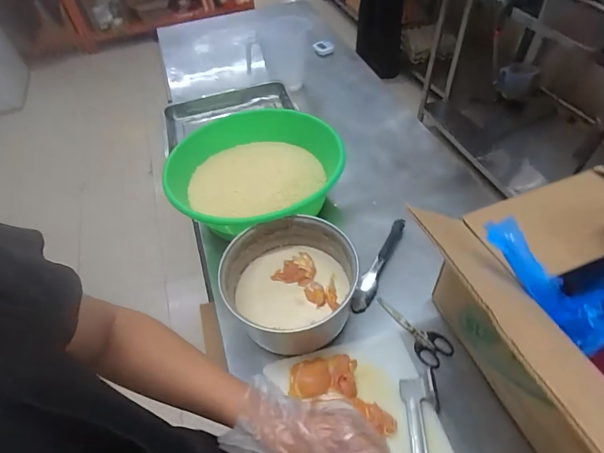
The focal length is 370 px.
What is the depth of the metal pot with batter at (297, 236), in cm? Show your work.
Edges: (217, 277), (359, 277)
Real span parallel to the image plane ≈ 25.3 cm
Span in pixels = 359 - 217 = 142 px
Distance = focal length * real span / span in pixels = 370 * 25.3 / 142 = 65.9 cm
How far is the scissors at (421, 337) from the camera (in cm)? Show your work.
Edges: (378, 297), (436, 369)
Real span parallel to the image plane ≈ 16.6 cm
Span in pixels = sqrt((436 - 378)^2 + (369 - 297)^2) = 92 px
Distance = focal length * real span / span in pixels = 370 * 16.6 / 92 = 66.8 cm
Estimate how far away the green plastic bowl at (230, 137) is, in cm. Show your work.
Edges: (164, 194), (343, 143)
Real span parallel to the image plane ≈ 40.8 cm
Span in pixels = sqrt((343 - 164)^2 + (194 - 143)^2) = 186 px
Distance = focal length * real span / span in pixels = 370 * 40.8 / 186 = 81.2 cm
